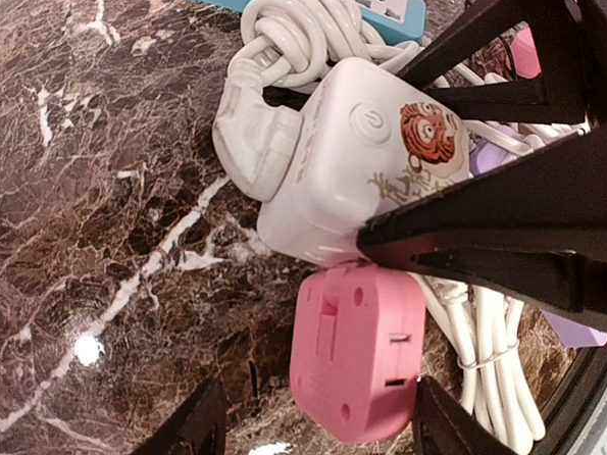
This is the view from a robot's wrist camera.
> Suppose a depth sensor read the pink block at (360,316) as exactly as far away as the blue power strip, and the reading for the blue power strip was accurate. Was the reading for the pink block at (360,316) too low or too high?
too high
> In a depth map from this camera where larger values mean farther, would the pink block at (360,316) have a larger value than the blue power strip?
no
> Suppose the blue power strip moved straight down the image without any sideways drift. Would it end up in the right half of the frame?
yes
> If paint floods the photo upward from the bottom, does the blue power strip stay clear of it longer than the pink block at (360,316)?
yes
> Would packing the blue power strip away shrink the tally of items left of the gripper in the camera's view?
no
